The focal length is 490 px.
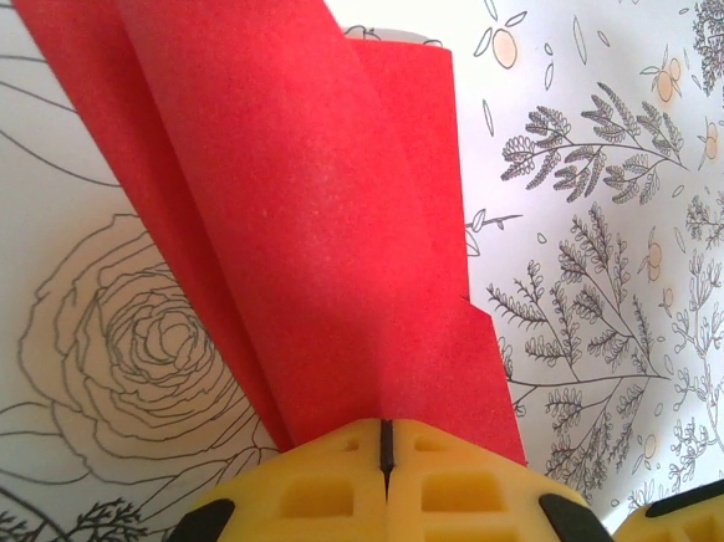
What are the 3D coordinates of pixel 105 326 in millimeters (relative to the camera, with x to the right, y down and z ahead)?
(-36, 8, 69)

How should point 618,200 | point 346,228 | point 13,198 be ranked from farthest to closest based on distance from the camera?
point 618,200 > point 346,228 > point 13,198

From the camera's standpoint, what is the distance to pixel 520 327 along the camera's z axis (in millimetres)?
124

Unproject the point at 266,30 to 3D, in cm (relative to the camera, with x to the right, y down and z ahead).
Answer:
(-1.5, -3.7, 7.4)

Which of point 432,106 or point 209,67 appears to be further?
point 432,106

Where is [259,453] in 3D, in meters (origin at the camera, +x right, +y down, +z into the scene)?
(-0.018, 0.031, 0.084)

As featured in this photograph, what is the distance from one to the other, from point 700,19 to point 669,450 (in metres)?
0.169

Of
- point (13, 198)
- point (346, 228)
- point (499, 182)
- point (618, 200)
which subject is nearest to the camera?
point (13, 198)

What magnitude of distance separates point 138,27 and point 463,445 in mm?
78

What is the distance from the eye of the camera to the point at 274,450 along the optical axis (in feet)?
0.281

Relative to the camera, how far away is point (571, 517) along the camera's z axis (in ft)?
0.188

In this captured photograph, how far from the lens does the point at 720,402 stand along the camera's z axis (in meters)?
0.213

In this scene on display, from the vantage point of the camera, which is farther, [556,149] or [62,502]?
[556,149]

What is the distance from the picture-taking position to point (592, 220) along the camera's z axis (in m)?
0.142

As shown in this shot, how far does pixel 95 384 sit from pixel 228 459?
25 mm

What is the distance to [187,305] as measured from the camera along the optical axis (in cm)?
7.6

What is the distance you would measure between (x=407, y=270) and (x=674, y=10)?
159mm

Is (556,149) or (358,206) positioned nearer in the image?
(358,206)

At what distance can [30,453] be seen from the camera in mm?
65

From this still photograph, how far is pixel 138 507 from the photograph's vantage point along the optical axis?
0.240ft

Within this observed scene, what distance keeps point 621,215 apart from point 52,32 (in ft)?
0.503

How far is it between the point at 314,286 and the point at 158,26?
44 millimetres

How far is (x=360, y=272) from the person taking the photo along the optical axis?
0.086 metres
